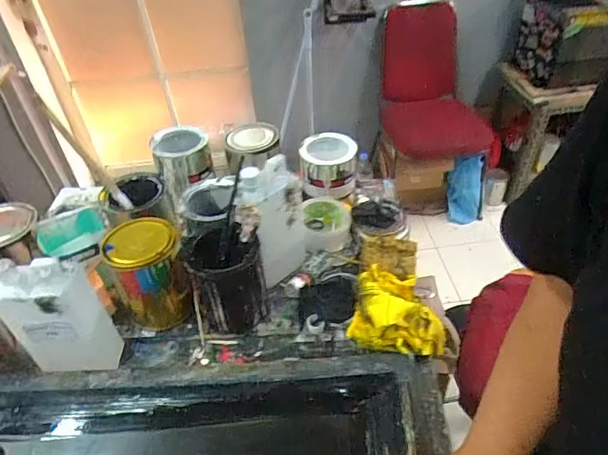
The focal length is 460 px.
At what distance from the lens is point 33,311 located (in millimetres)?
592

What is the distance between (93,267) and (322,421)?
1.375 ft

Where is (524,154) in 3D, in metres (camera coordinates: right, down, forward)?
(1.150, -0.380, 2.364)

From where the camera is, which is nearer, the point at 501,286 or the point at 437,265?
the point at 501,286

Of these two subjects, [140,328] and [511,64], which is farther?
[511,64]

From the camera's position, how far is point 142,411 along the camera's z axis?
65.8 cm

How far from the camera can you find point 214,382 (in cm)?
64.4

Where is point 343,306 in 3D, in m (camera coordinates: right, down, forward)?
(0.065, 0.130, 0.758)

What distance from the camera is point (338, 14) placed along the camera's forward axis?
6.089 ft

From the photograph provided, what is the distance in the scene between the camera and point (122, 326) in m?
0.739

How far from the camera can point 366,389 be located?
0.636 meters

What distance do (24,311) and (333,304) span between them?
42.6 centimetres

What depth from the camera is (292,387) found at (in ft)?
2.146

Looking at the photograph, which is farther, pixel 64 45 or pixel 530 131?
pixel 530 131

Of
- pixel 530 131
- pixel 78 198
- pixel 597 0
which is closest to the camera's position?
pixel 78 198

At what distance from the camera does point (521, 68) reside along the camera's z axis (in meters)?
2.051

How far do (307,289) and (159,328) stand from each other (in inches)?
9.52

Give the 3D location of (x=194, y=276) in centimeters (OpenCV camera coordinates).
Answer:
(-15.1, 6.9, 65.7)

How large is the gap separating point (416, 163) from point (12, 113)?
178.0 centimetres

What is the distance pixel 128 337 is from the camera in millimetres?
734

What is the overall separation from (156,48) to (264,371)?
1717mm

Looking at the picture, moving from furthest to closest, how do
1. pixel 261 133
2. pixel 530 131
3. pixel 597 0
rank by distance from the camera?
pixel 530 131, pixel 597 0, pixel 261 133

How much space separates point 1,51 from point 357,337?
6.073ft
